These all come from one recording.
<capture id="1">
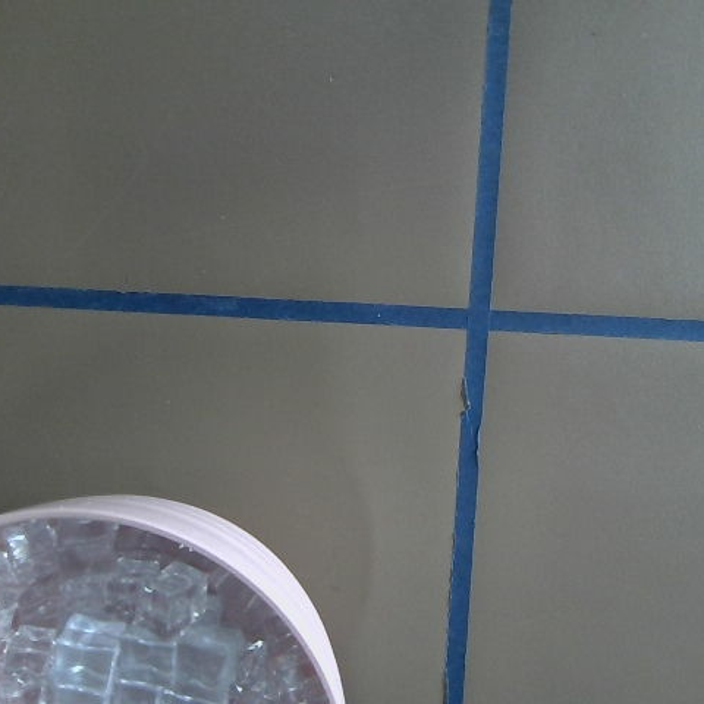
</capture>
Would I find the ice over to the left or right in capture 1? Left
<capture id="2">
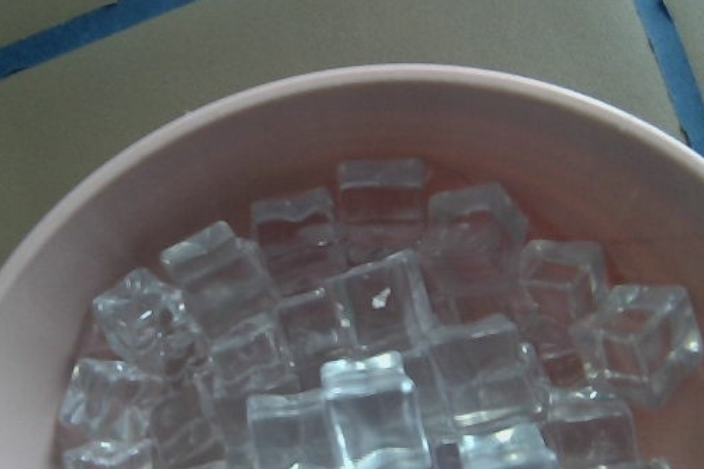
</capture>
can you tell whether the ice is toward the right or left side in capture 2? Right
